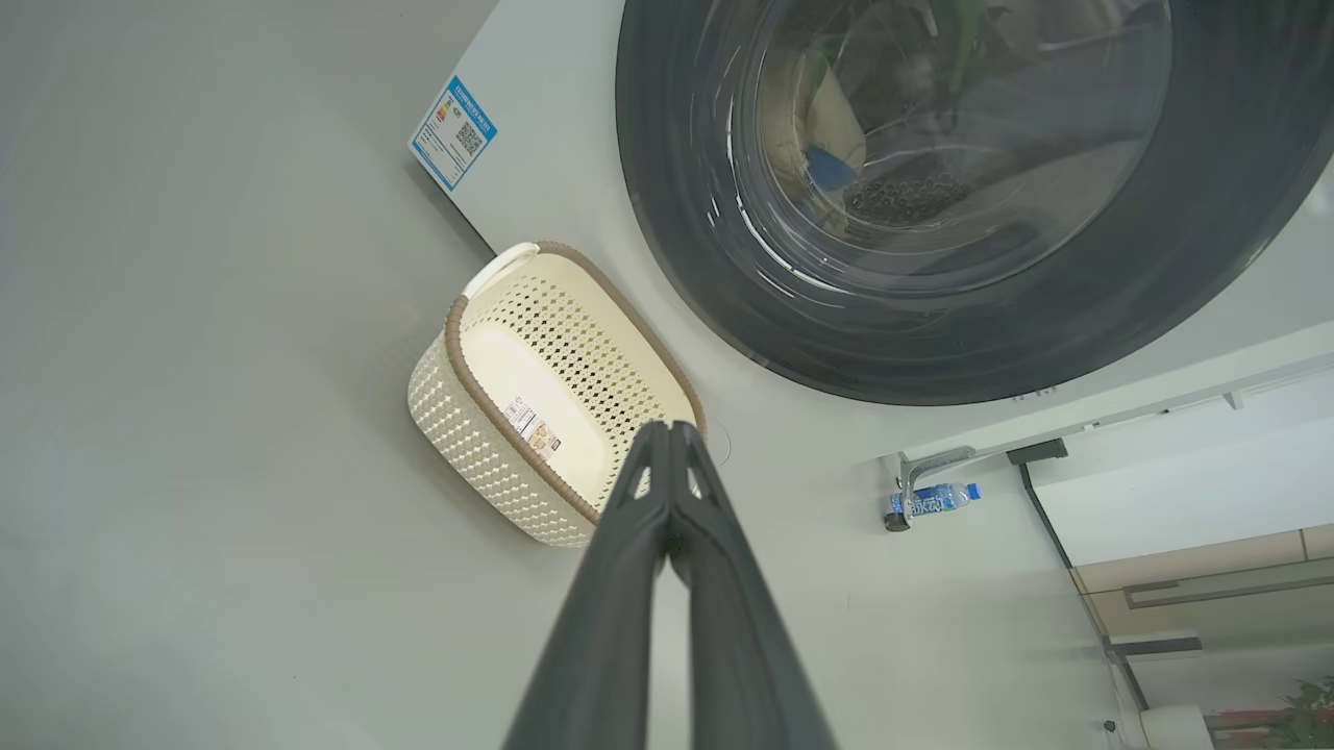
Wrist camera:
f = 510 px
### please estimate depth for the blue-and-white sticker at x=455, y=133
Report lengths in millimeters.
538 mm

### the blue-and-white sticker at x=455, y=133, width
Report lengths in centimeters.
7.3 cm

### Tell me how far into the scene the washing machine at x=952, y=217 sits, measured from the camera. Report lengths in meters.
0.458 m

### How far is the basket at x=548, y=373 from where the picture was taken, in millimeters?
617 mm

